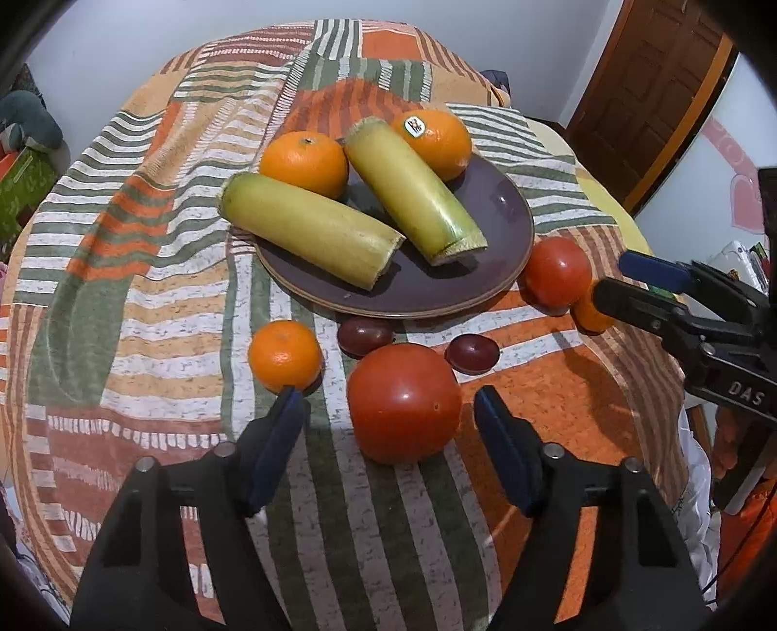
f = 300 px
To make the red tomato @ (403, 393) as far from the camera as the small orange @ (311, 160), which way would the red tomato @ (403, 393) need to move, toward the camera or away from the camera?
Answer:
Away from the camera.
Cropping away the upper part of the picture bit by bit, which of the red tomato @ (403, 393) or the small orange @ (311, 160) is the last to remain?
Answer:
The red tomato.
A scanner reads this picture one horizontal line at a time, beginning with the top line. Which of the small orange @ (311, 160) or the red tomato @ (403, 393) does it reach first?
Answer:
The small orange.
